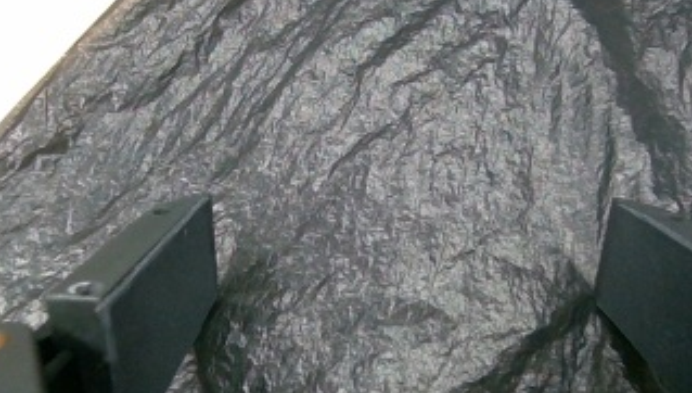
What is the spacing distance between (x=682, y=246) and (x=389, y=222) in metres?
0.057

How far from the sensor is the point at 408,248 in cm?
10.4

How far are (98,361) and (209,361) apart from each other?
3.1cm

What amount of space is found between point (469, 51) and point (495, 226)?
54 mm

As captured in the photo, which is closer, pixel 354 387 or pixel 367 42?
pixel 354 387

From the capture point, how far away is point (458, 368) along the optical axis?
9.1 cm

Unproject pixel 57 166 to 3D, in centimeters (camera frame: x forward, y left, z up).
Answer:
(11.7, 7.1, 0.8)

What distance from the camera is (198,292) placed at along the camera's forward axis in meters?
0.080

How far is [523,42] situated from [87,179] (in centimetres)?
12.0

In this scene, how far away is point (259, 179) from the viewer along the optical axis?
0.114 m

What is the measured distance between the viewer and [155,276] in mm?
66

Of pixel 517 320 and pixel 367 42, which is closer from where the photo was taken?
pixel 517 320

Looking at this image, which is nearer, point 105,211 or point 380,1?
point 105,211

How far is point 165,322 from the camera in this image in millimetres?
70

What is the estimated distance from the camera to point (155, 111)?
0.400 ft

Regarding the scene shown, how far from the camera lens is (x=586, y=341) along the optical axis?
0.087 metres

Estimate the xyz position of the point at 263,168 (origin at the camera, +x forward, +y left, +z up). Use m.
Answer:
(0.115, 0.020, 0.007)
